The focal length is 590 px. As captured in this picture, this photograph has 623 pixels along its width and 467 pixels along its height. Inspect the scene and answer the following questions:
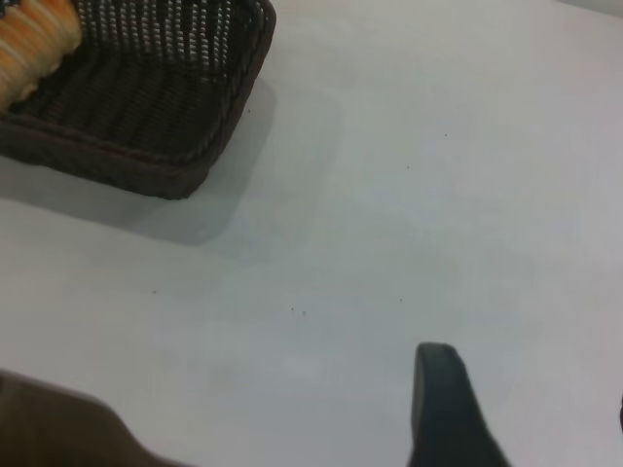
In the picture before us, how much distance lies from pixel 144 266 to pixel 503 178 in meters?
0.326

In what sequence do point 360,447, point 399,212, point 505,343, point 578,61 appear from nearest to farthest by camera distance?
point 360,447 < point 505,343 < point 399,212 < point 578,61

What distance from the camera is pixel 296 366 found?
435mm

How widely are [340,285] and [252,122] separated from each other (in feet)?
0.605

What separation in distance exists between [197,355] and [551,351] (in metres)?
0.269

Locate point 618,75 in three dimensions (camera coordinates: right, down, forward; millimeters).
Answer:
(329, -172, 629)

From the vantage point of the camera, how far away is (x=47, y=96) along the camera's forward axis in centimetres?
51.7

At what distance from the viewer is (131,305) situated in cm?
44.8

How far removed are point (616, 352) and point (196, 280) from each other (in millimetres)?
332

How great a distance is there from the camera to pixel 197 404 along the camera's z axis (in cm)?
41.5

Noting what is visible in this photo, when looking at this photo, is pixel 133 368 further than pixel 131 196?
No

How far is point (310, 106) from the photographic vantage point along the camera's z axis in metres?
0.570

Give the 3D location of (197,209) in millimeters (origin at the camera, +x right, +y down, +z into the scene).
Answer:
(-92, -24, 497)

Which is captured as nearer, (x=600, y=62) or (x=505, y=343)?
(x=505, y=343)

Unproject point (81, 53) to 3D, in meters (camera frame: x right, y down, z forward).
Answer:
(-0.206, -0.169, 0.546)

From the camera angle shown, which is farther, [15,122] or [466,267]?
[466,267]

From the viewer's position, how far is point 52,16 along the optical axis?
0.504m

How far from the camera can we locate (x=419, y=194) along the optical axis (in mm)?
527

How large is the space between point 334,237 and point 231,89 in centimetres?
14.6

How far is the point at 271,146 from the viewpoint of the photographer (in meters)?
0.540

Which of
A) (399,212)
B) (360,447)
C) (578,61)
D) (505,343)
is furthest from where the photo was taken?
(578,61)

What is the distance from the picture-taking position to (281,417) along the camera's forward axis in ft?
1.361

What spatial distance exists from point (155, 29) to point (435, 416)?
0.505 meters
